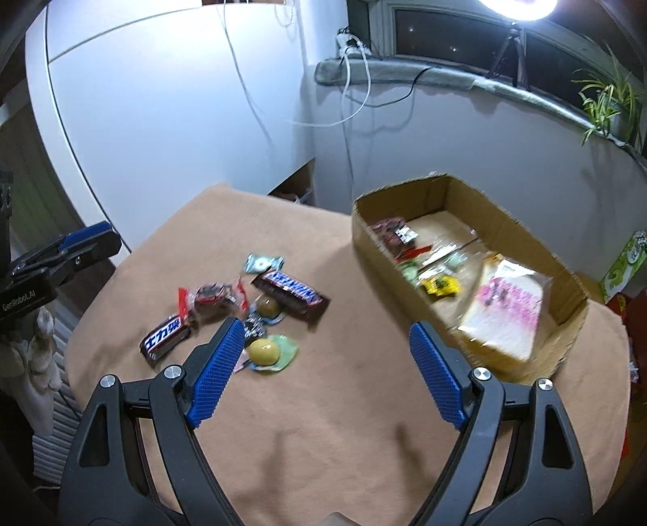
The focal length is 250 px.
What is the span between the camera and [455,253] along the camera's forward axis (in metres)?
0.279

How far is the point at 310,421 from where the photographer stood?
175 mm

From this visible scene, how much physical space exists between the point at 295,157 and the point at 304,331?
60.2 centimetres

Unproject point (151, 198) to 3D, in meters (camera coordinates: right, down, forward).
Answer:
(-0.314, -0.103, 0.362)

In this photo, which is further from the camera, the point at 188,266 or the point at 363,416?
the point at 188,266

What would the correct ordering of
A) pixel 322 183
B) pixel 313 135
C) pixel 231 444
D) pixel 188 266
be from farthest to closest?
pixel 322 183 > pixel 313 135 > pixel 188 266 > pixel 231 444

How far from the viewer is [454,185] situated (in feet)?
0.998

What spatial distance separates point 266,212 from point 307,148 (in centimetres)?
45.6

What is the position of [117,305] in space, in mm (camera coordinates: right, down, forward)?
(-306, 74, 266)

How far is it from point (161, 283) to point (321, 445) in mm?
284

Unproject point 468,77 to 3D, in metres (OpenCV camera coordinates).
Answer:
(0.326, -0.405, 0.389)

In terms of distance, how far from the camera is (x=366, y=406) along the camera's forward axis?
0.595 ft

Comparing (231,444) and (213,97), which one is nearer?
(231,444)

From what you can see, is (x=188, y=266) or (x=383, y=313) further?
(x=188, y=266)

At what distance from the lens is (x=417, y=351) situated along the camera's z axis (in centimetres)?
9.9

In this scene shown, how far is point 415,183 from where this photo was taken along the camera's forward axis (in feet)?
0.973

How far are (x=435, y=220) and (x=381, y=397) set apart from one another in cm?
24.4

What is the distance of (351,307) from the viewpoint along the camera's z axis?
25.2 cm

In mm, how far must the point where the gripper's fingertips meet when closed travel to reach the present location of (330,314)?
122

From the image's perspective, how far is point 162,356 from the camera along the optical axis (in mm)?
217

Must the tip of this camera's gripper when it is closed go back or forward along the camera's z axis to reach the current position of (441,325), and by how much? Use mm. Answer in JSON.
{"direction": "forward", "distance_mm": 36}

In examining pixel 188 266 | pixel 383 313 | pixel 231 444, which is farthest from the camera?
pixel 188 266

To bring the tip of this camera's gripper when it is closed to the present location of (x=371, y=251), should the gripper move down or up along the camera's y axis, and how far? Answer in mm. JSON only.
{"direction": "up", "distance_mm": 40}

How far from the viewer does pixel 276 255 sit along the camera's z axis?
31.1 cm

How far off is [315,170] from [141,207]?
1.973 feet

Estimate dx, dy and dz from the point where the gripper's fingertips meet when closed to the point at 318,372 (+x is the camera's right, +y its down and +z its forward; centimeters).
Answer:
(-0.8, 6.9, 7.7)

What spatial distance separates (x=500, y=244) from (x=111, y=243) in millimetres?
396
